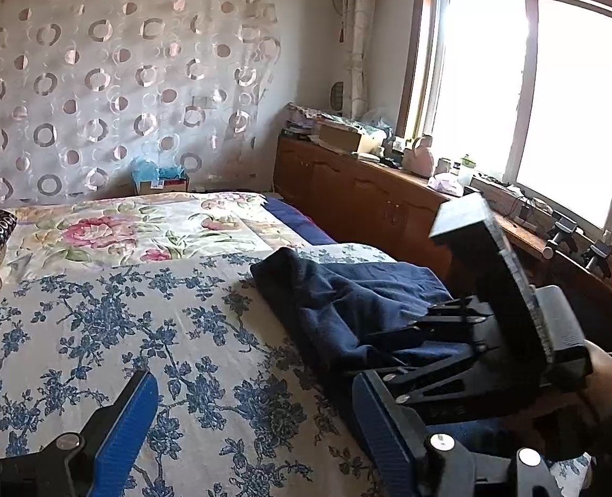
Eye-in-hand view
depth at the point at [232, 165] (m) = 2.11
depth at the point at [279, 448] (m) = 0.19
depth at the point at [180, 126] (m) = 1.83
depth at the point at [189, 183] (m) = 1.99
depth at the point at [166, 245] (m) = 0.94
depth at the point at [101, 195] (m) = 1.69
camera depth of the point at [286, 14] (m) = 1.87
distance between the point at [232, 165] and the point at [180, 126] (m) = 0.44
